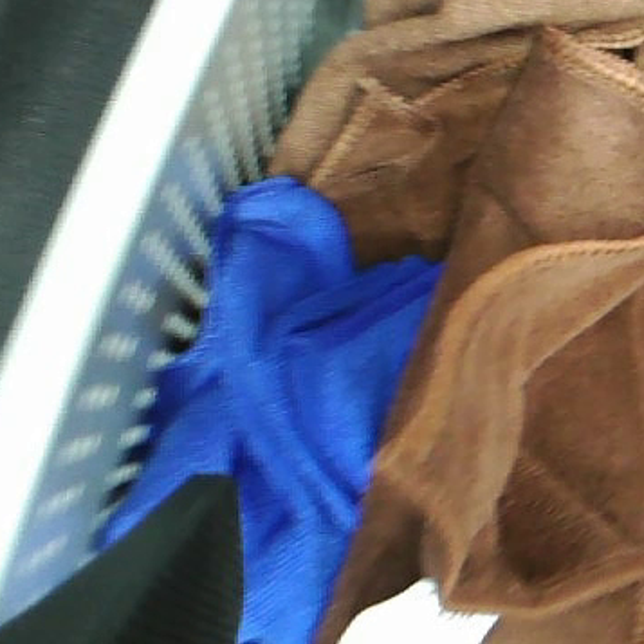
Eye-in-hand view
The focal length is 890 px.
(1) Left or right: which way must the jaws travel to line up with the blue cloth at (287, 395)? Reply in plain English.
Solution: Compared with the jaws, the blue cloth at (287, 395) is off to the left.
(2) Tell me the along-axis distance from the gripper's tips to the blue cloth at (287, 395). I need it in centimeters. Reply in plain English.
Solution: The forward distance from the fingertips along the tool axis to the blue cloth at (287, 395) is 9.5 cm.
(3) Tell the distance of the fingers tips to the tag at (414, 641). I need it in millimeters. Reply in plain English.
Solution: The tag at (414, 641) is located 86 mm from the end effector's fingertips.
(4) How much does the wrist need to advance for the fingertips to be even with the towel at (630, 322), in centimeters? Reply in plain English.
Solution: Along the tool axis, the towel at (630, 322) sits beyond the tool tip by 13.4 cm.
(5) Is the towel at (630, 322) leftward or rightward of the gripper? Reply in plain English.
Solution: To center on the towel at (630, 322), the arm must translate right.
